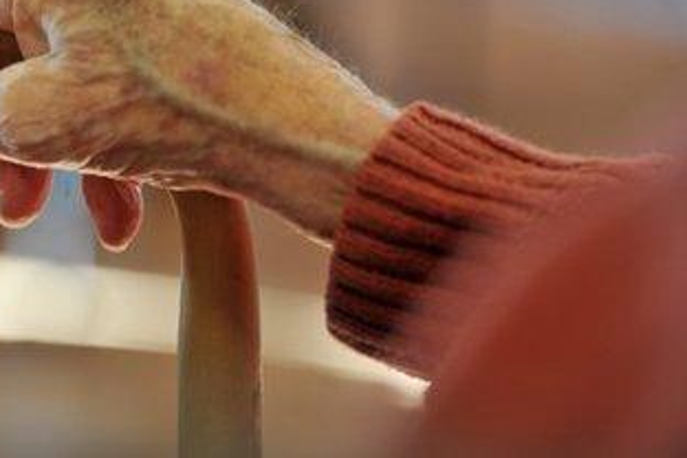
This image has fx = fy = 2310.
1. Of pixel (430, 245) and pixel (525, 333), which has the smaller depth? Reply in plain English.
Pixel (525, 333).
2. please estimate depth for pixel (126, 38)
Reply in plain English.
62.8 cm from the camera.
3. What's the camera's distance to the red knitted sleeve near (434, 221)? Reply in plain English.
It's roughly 62.2 cm from the lens.
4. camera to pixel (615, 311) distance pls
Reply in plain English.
47.2 cm from the camera.
